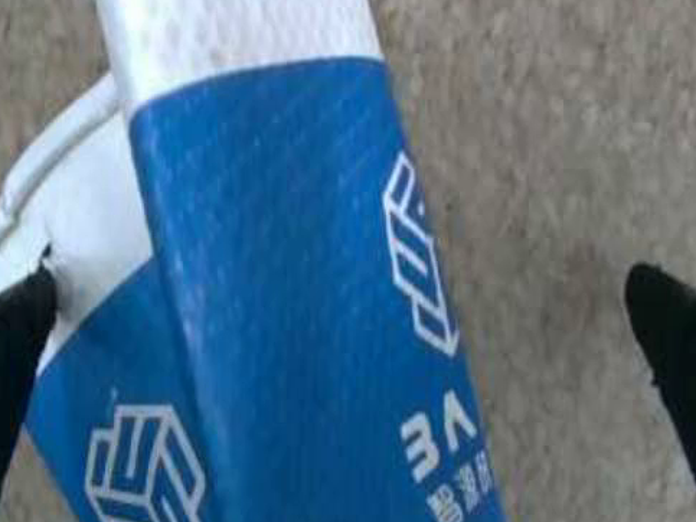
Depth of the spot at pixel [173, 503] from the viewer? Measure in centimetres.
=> roughly 10.1 centimetres
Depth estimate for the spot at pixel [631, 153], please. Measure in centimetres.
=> roughly 12.3 centimetres
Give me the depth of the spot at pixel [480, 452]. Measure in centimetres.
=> roughly 11.7 centimetres
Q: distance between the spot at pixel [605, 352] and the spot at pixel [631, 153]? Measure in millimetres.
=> roughly 26 millimetres
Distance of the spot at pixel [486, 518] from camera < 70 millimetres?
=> no
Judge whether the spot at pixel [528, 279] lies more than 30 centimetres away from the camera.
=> no
